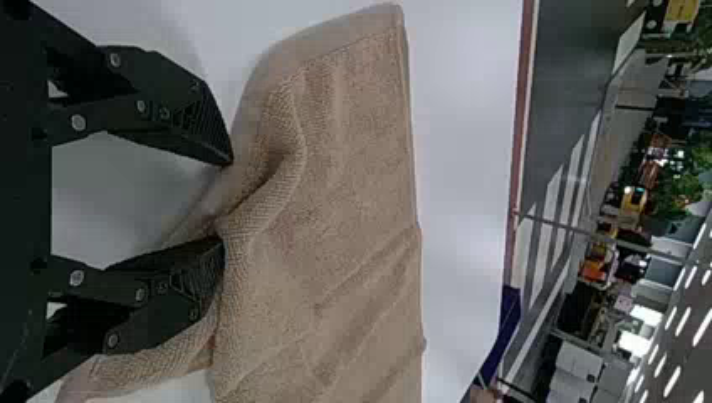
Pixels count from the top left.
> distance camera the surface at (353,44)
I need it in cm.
Along the camera's viewing axis, the surface at (353,44) is 26 cm out.
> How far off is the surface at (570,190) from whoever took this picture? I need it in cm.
The photo places the surface at (570,190) at a depth of 532 cm.
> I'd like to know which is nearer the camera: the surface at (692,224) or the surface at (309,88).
From the camera's viewpoint, the closer of the surface at (692,224) and the surface at (309,88) is the surface at (309,88).
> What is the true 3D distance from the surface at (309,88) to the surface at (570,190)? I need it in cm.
The segment joining the surface at (309,88) and the surface at (570,190) has a length of 599 cm.
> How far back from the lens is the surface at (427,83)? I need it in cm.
The photo places the surface at (427,83) at a depth of 35 cm.
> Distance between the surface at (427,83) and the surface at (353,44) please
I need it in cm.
The Euclidean distance from the surface at (427,83) to the surface at (353,44) measures 11 cm.
